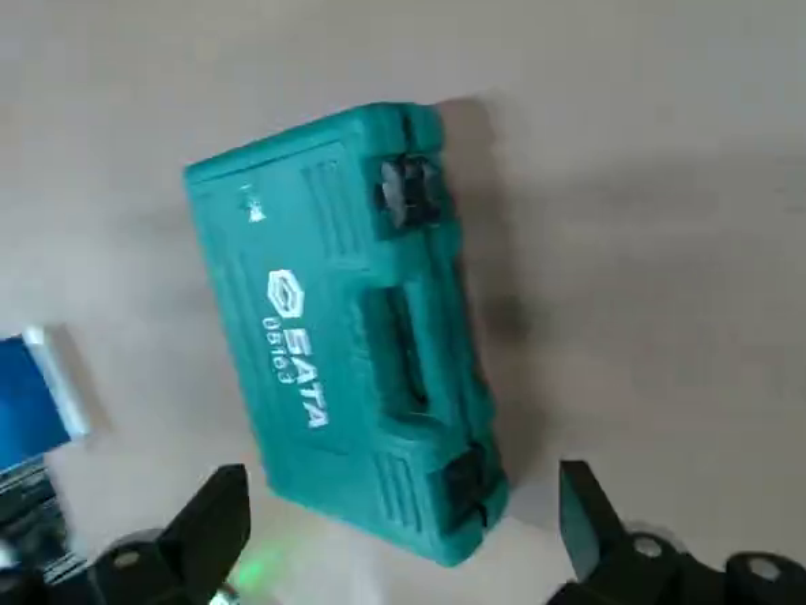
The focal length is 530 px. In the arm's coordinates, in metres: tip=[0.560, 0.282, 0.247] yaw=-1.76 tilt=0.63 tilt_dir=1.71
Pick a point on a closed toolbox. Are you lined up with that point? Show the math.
Closed toolbox: pixel (313, 319)
Going straight down, the gripper lands at: (636, 269)
Offset right in the picture ~ -0.222 m
Offset up in the picture ~ -0.057 m
Picture right, in the arm's axes = (cos(yaw), sin(yaw)) = (cos(-1.76), sin(-1.76)) = (-0.188, -0.982)
Picture up, in the arm's axes = (-sin(yaw), cos(yaw)) = (0.982, -0.188)
Move = offset right * picture right + offset up * picture up = -0.222 * (-0.188, -0.982) + (-0.057) * (0.982, -0.188) = (-0.014, 0.229) m
Target = tip + move = (0.560, 0.282) + (-0.014, 0.229) = (0.546, 0.511) m
Length of the move = sqrt((-0.014)**2 + 0.229**2) = 0.229 m
Lined up (within 0.02 m)? 0.229 >= 0.02, so no
